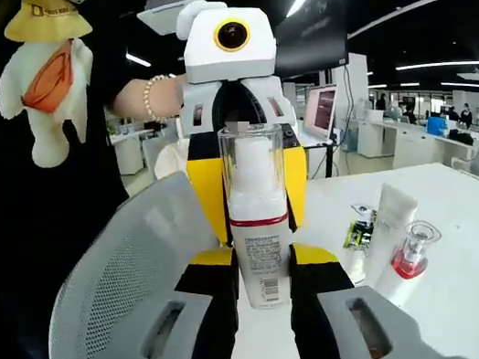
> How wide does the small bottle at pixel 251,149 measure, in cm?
3cm
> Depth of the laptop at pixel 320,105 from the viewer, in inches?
33in
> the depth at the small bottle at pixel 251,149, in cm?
8cm
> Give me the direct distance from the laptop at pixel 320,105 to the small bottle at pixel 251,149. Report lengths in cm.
85cm
